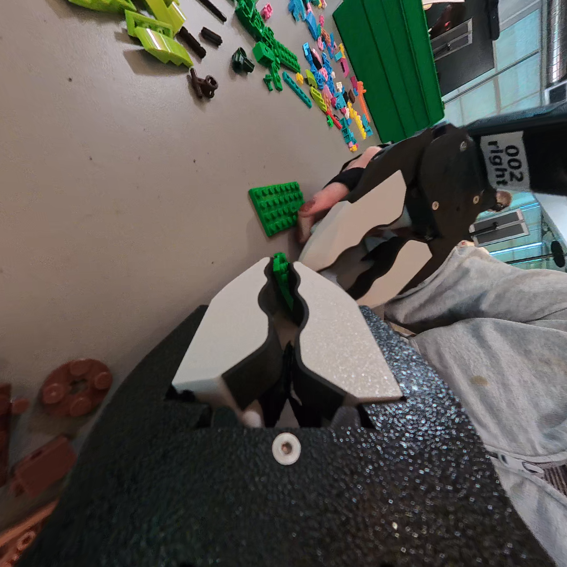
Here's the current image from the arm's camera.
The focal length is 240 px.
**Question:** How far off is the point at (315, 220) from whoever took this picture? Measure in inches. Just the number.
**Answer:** 7.0

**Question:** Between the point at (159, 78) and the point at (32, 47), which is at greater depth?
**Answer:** point at (159, 78)

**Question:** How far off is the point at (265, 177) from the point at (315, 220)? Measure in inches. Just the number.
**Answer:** 1.9

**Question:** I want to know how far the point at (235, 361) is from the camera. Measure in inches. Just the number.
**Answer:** 2.8

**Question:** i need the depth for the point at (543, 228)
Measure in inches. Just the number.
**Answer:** 189.1

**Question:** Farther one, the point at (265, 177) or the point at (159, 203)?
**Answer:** point at (265, 177)

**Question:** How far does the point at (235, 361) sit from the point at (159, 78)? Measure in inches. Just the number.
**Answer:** 5.6

